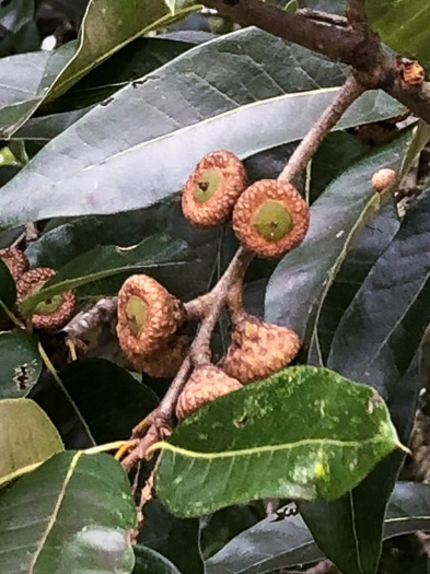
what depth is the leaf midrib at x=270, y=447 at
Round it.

roughly 0.26 m

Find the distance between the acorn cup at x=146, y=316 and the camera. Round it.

roughly 0.30 m

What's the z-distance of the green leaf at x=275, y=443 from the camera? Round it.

roughly 0.26 m

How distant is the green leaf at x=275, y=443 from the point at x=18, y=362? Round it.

roughly 0.11 m

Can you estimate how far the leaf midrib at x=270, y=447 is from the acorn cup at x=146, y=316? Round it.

roughly 0.05 m

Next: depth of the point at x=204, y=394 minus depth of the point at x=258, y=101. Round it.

roughly -0.08 m

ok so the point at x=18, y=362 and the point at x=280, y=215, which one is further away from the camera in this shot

the point at x=18, y=362

